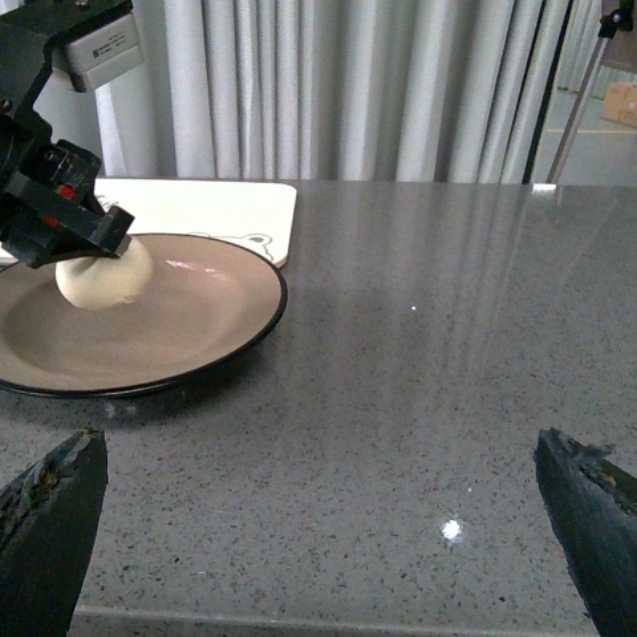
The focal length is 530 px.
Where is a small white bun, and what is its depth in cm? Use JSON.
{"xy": [94, 284], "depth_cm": 35.1}
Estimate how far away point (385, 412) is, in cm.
33.5
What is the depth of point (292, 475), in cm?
28.9
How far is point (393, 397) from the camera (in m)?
0.347
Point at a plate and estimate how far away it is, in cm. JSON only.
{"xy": [215, 297], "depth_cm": 41.1}
